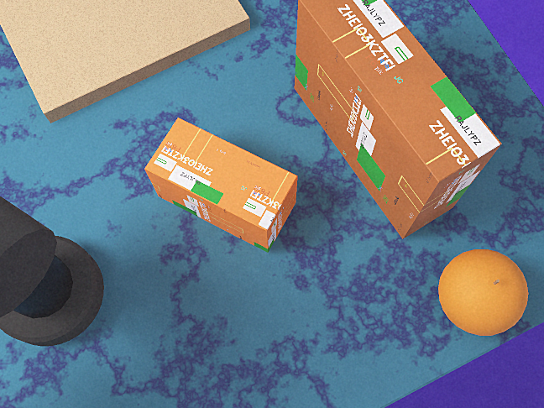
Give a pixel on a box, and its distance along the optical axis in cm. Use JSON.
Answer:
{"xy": [386, 103], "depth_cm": 53.9}

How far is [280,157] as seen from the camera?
2.297 ft

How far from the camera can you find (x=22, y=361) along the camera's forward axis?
63.1 cm

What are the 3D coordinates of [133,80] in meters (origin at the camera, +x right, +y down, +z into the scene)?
(-0.155, -0.138, 0.723)

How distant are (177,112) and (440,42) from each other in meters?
0.314

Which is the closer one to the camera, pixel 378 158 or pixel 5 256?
pixel 5 256

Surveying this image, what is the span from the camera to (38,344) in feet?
2.033

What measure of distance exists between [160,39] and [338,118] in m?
0.228

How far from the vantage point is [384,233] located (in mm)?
670

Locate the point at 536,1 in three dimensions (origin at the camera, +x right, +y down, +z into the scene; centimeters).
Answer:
(71.7, -54.9, 173.2)

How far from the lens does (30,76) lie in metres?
0.709

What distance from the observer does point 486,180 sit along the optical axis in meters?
0.689

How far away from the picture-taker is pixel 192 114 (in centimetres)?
71.9

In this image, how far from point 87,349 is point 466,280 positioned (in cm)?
36.6

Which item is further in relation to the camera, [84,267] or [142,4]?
[142,4]

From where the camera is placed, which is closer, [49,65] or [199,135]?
[199,135]

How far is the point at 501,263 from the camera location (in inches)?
23.11

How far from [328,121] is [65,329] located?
333 millimetres
